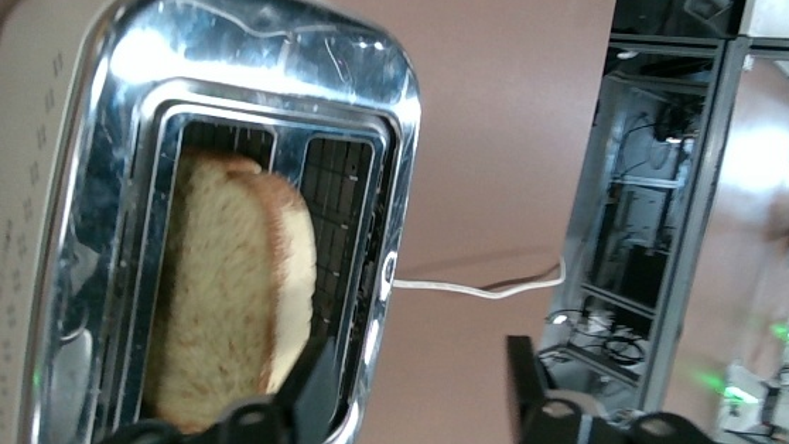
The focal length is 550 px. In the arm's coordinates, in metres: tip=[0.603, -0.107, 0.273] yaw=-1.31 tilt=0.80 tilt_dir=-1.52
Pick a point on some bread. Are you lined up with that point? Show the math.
Bread: at (231, 330)
Going straight down, the gripper lands at: (315, 296)
Gap right in the image ~ -0.027 m
Gap up in the image ~ -0.008 m
Image right, in the arm's axes = (cos(yaw), sin(yaw)) = (cos(-1.31), sin(-1.31)) = (0.258, -0.966)
Image up, in the arm's axes = (-sin(yaw), cos(yaw)) = (0.966, 0.258)
Move = gap right * image right + gap up * image up = -0.027 * (0.258, -0.966) + (-0.008) * (0.966, 0.258) = (-0.015, 0.024) m
Target = tip + move = (0.603, -0.107) + (-0.015, 0.024) = (0.588, -0.083) m
Distance to move = sqrt((-0.015)**2 + 0.024**2) = 0.028 m
Lined up (within 0.02 m)? 0.028 >= 0.02, so no
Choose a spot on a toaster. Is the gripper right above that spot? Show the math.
Toaster: at (127, 72)
Going straight down, the gripper lands at: (315, 296)
Gap right in the image ~ -0.042 m
Gap up in the image ~ 0.084 m
Image right, in the arm's axes = (cos(yaw), sin(yaw)) = (cos(-1.31), sin(-1.31)) = (0.258, -0.966)
Image up, in the arm's axes = (-sin(yaw), cos(yaw)) = (0.966, 0.258)
Move = gap right * image right + gap up * image up = -0.042 * (0.258, -0.966) + 0.084 * (0.966, 0.258) = (0.070, 0.062) m
Target = tip + move = (0.603, -0.107) + (0.070, 0.062) = (0.673, -0.045) m
Distance to move = sqrt(0.070**2 + 0.062**2) = 0.094 m
Lined up (within 0.02 m)? 0.094 >= 0.02, so no
